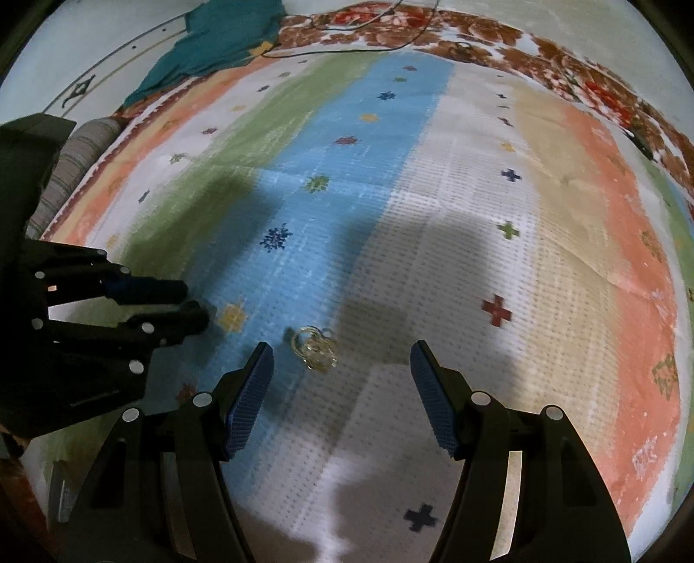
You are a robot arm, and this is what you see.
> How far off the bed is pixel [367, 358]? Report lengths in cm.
approximately 0.0 centimeters
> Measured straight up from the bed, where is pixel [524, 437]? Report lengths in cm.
approximately 5.0 centimeters
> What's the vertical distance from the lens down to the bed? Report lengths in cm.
approximately 13.1 centimeters
